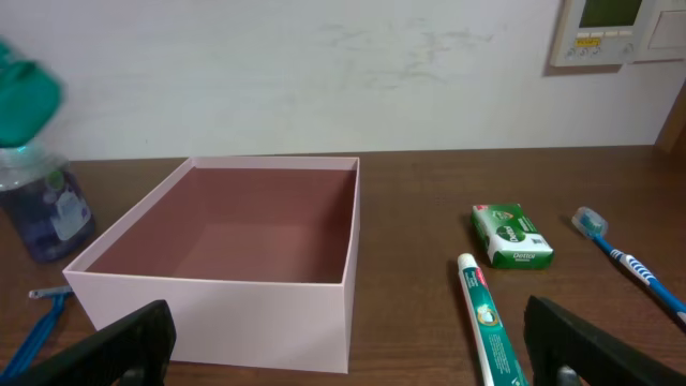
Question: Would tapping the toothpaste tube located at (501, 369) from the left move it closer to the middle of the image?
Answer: no

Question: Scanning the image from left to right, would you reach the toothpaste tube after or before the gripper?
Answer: after

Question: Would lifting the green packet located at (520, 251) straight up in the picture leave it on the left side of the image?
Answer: no

